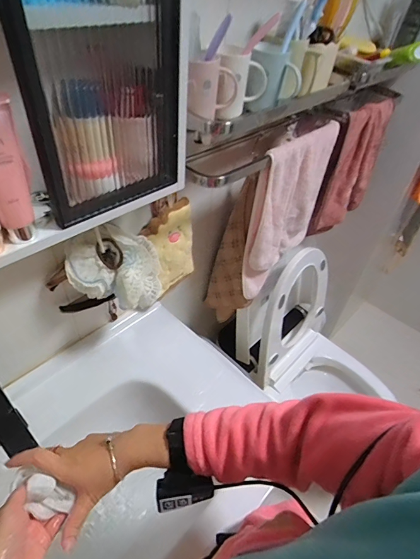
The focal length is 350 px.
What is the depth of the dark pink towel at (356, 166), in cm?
103.4
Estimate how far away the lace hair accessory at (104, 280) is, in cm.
63.6
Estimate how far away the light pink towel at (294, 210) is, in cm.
88.5
